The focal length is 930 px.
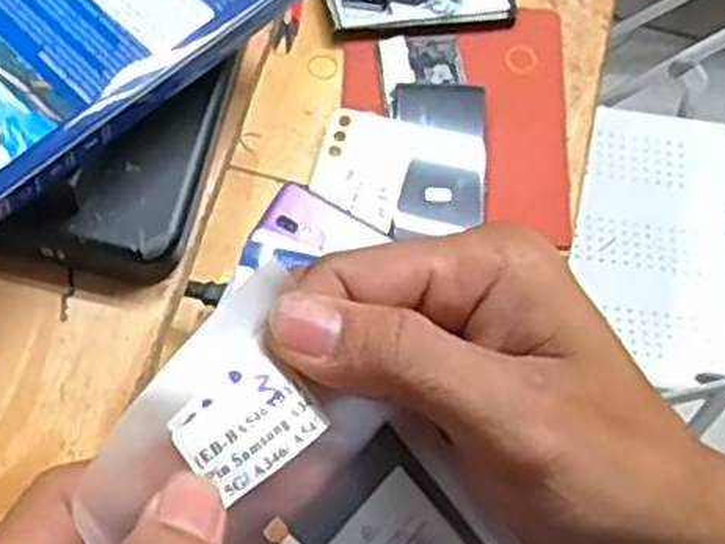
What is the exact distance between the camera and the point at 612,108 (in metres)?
1.253

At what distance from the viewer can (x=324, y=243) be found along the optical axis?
2.568 feet

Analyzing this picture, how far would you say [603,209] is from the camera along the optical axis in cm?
118.5

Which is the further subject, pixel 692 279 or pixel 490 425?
pixel 692 279

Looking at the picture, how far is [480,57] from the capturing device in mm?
880

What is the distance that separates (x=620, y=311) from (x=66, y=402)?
0.925 metres

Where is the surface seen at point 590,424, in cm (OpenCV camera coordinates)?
(5.1, 3.5, 22.4)

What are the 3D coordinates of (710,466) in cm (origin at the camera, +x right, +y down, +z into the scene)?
(8.5, 4.9, 24.7)

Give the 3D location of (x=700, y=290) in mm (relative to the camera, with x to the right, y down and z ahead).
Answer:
(383, 25, 1152)

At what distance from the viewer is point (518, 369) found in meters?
0.221

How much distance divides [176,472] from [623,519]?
0.346 ft

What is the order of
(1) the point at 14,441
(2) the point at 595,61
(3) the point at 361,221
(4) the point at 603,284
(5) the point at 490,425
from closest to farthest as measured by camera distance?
1. (5) the point at 490,425
2. (1) the point at 14,441
3. (3) the point at 361,221
4. (2) the point at 595,61
5. (4) the point at 603,284

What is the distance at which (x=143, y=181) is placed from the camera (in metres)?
0.328

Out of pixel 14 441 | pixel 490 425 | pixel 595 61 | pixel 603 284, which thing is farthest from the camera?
pixel 603 284

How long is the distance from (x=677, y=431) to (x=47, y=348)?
20.3cm

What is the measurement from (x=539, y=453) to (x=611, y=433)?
0.021 metres

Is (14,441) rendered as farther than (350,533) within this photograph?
Yes

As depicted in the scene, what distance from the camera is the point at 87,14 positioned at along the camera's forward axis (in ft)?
1.013

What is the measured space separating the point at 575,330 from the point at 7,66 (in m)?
0.196

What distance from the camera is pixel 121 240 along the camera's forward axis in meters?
0.317

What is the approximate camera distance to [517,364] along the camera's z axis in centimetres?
22.3

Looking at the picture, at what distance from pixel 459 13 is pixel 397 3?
0.186 feet

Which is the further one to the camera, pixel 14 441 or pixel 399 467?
pixel 14 441
